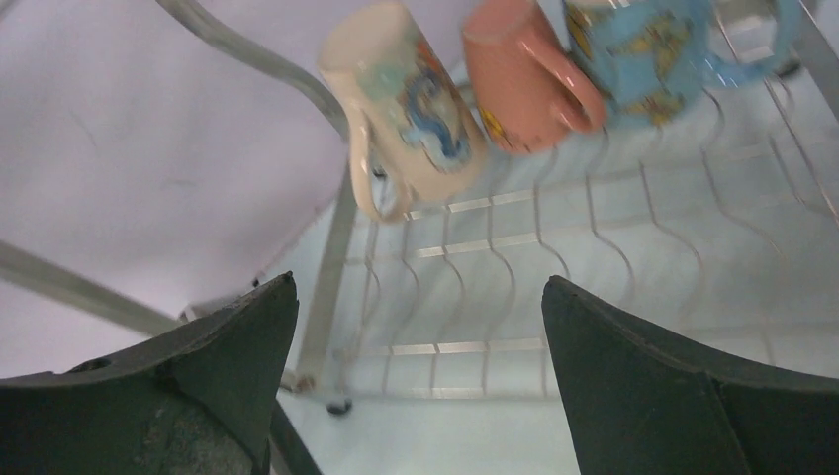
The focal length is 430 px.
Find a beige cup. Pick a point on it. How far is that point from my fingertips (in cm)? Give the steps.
Where the fingertips would meet: at (418, 286), depth ≈ 14.9 cm
Beige cup: at (409, 116), depth ≈ 30.7 cm
Forward = object depth − fingertip depth = 30.7 − 14.9 = 15.8 cm
Right of the fingertips ≈ -0.8 cm
Down from the fingertips ≈ -10.4 cm
Straight-line distance = √(forward² + right² + down²) = √(15.8² + (-0.8)² + (-10.4)²) = 18.9 cm
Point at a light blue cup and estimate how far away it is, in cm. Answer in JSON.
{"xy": [642, 53], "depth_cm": 26.3}
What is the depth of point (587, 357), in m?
0.11
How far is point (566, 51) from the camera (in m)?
0.30
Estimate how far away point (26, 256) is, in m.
0.18
